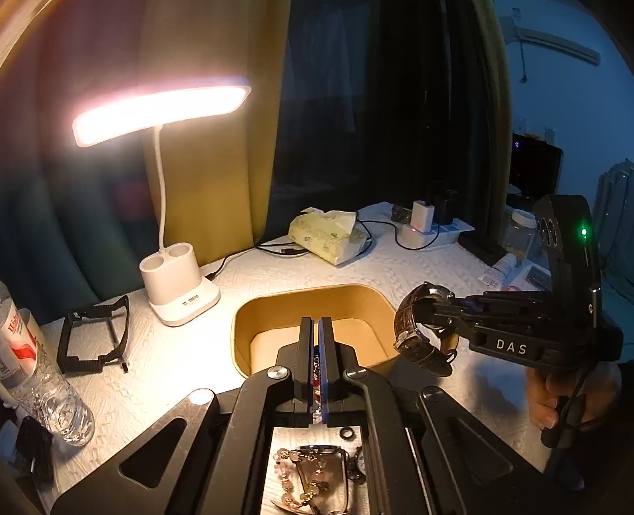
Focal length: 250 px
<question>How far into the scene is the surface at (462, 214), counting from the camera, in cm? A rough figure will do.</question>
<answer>That's 93 cm.</answer>
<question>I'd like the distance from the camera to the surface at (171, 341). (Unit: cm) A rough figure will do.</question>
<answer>Approximately 26 cm.</answer>
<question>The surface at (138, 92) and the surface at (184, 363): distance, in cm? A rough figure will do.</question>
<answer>Straight line: 27 cm.</answer>
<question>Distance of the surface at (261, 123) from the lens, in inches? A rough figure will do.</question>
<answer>The surface at (261, 123) sits about 14 in away.</answer>
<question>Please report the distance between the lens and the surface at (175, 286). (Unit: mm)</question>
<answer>That's 310 mm.</answer>
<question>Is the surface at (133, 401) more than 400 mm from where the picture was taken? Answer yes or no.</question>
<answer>no</answer>
